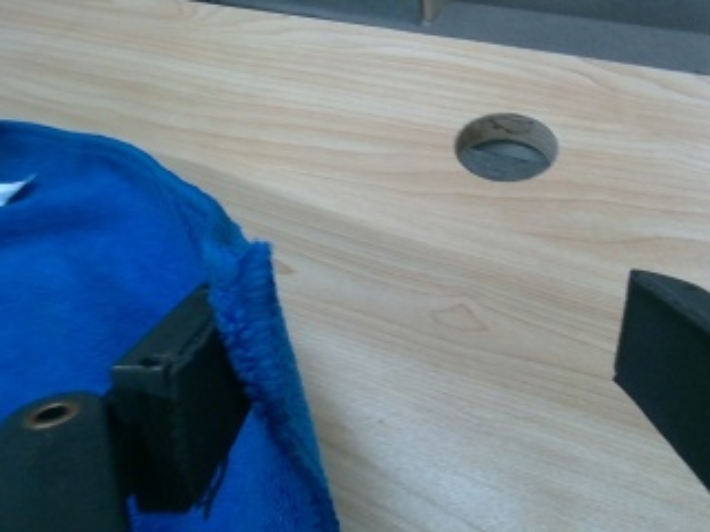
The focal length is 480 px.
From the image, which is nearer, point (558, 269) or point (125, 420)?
point (125, 420)

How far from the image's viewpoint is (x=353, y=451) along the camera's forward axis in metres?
0.161

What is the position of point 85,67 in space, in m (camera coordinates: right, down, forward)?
(-0.179, -0.133, 0.337)

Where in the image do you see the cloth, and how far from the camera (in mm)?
(72, 309), 214 mm

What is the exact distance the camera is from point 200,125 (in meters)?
0.279

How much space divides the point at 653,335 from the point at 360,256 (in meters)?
0.137

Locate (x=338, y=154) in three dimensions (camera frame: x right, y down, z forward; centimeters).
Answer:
(-0.8, -5.7, 24.7)

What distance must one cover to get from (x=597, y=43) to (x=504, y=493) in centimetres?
134.2

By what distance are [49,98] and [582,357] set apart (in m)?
0.342

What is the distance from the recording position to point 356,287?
7.82 inches

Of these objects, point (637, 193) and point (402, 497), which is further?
point (637, 193)

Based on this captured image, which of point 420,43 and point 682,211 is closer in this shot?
point 682,211

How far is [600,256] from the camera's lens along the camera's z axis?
0.187 metres

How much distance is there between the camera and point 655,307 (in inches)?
3.13

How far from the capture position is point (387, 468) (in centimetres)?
15.6

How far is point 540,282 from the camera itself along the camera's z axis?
0.184m

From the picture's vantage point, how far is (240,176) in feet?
0.816

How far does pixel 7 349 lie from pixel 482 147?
225 millimetres
